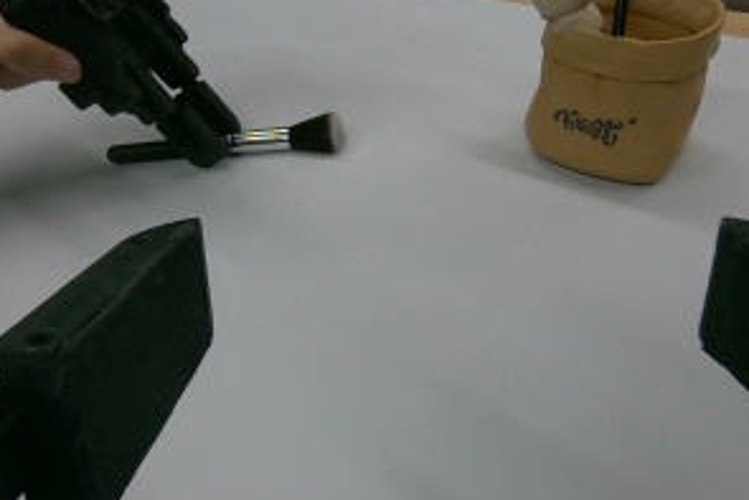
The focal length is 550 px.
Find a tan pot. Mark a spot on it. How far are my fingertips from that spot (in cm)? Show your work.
Where the fingertips would meet: pixel (448, 237), depth ≈ 11.2 cm
Tan pot: pixel (618, 97), depth ≈ 24.6 cm
Ahead = object depth − fingertip depth = 24.6 − 11.2 = 13.4 cm
Right of the fingertips ≈ 8.6 cm
Down from the fingertips ≈ -5.4 cm
Straight-line distance = √(ahead² + right² + down²) = √(13.4² + 8.6² + (-5.4)²) = 16.8 cm
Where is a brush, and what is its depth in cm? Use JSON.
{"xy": [311, 135], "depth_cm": 32.1}
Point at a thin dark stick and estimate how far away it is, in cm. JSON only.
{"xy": [620, 24], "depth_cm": 27.0}
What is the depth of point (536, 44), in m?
0.407
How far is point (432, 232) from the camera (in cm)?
26.5
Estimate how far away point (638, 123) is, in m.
0.249
